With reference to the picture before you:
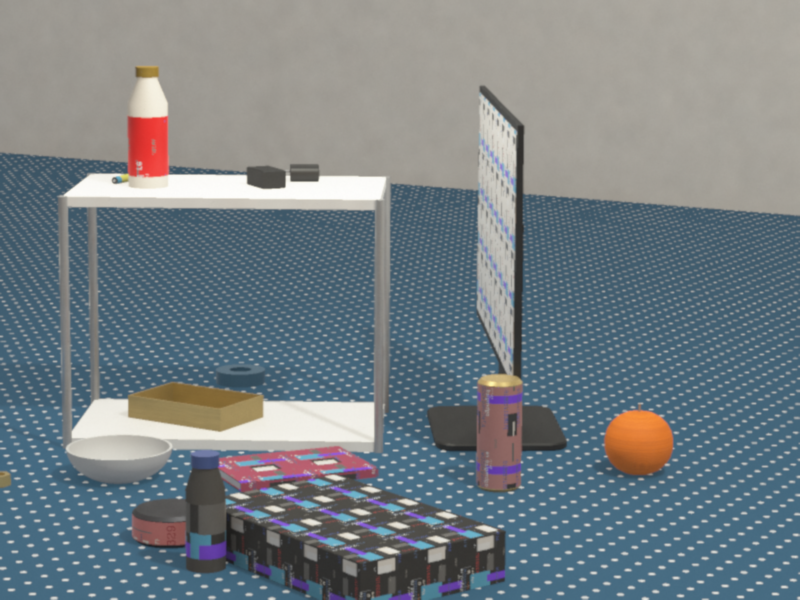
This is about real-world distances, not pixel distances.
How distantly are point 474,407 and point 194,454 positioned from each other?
2.603 feet

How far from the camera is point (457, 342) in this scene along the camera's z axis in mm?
3610

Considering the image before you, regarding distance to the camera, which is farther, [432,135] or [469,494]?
[432,135]

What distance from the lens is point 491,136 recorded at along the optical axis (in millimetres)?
3022

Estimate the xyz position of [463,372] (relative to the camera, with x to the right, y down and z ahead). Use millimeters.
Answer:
(94, 107, 3390)

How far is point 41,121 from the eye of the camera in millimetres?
5994

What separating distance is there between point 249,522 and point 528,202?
2872 mm

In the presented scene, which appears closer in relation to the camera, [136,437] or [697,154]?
[136,437]

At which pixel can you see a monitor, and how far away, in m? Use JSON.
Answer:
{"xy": [499, 280], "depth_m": 2.915}

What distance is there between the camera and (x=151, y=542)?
8.153 feet

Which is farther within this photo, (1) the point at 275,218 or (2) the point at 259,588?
(1) the point at 275,218

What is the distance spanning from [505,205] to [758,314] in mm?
1141

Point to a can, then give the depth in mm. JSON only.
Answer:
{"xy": [499, 433], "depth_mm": 2707}

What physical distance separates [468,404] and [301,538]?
2.879ft

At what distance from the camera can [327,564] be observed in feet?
7.524

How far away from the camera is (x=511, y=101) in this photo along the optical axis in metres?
5.320

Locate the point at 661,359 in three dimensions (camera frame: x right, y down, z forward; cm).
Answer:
(39.9, 9.1, 349.2)

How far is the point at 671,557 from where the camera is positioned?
2.467 metres

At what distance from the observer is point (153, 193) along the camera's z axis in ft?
9.506
